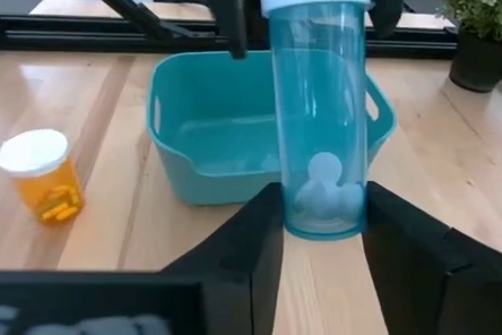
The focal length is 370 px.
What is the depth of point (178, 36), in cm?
50.4
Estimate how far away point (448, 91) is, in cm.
50.7
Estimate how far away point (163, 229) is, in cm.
29.7
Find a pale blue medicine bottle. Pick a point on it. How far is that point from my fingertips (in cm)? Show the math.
Where the fingertips would meet: pixel (320, 195), depth ≈ 10.9 cm
Pale blue medicine bottle: pixel (319, 121), depth ≈ 9.2 cm
Ahead = object depth - fingertip depth = 9.2 - 10.9 = -1.7 cm
Right of the fingertips ≈ -0.2 cm
Down from the fingertips ≈ -2.1 cm
Total distance = √(ahead² + right² + down²) = √((-1.7)² + (-0.2)² + (-2.1)²) = 2.7 cm
